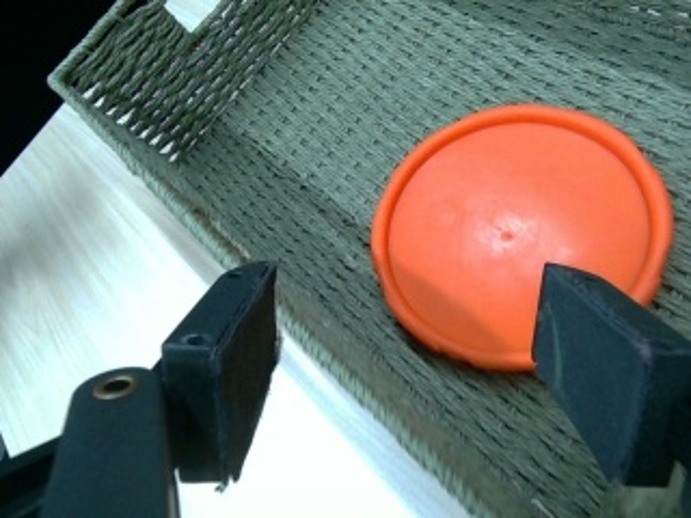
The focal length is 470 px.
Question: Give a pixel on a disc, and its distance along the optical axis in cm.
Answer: [508, 216], 25 cm

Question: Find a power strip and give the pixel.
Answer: no power strip in view

